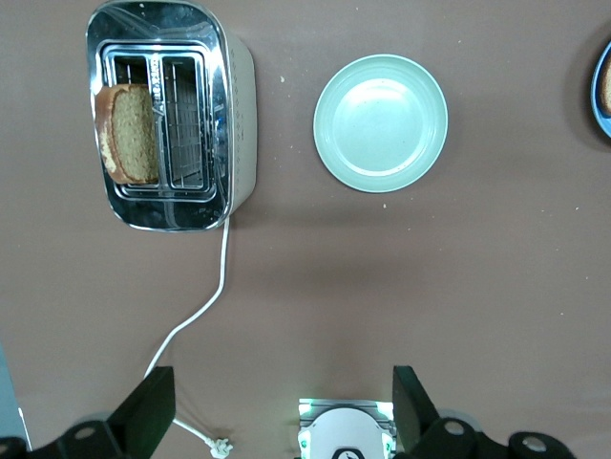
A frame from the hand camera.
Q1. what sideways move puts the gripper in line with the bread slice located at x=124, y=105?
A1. Left: 7.1 inches

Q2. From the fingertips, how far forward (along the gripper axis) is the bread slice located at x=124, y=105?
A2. 9.1 inches

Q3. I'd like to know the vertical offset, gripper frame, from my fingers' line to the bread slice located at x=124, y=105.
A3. Up: 6.9 inches

